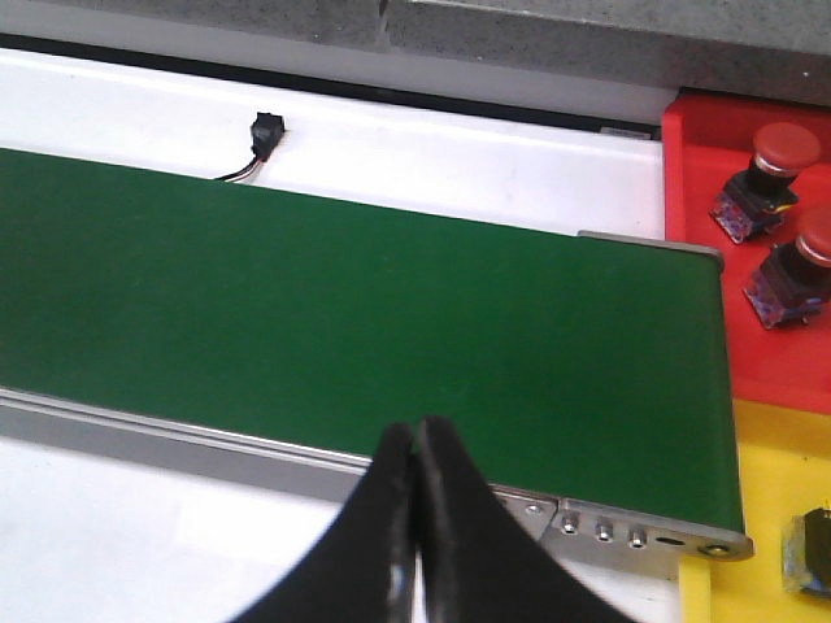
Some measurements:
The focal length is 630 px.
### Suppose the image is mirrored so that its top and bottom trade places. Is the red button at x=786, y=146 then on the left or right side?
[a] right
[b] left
a

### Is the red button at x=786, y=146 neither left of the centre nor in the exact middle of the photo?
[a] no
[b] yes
b

